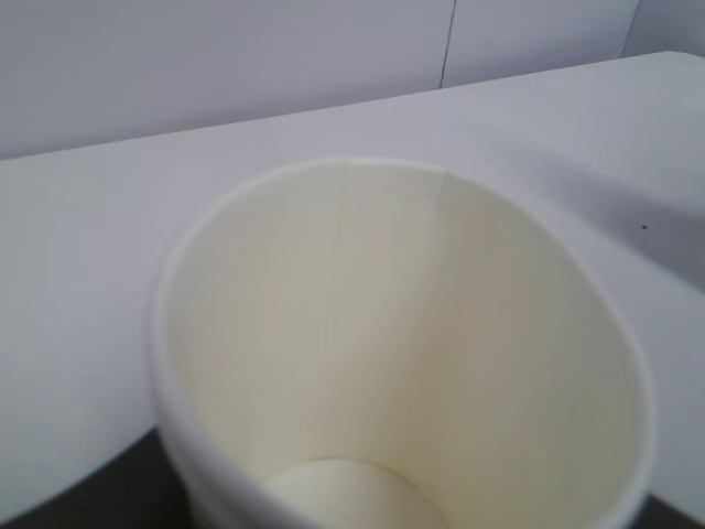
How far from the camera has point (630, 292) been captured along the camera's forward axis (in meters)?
0.24

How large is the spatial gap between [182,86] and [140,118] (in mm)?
32

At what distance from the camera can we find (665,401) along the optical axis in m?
0.19

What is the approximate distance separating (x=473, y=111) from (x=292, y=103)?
135 mm

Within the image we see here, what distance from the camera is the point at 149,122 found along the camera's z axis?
1.077 ft

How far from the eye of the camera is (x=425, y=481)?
0.14 meters

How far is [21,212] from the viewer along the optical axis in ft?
0.80

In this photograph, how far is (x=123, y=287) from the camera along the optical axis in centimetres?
20.8

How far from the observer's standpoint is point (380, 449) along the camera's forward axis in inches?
5.83

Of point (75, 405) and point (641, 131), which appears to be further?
point (641, 131)

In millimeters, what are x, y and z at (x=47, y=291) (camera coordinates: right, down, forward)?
(-113, 17, 202)

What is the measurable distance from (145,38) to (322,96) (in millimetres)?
131

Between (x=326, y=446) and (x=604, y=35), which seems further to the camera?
(x=604, y=35)

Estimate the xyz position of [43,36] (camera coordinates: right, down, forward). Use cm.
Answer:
(-15.5, -10.5, 27.5)

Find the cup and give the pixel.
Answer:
(387, 320)

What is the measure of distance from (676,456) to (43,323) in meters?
0.21

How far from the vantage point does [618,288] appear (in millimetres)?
239

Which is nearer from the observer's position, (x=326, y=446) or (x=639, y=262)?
(x=326, y=446)
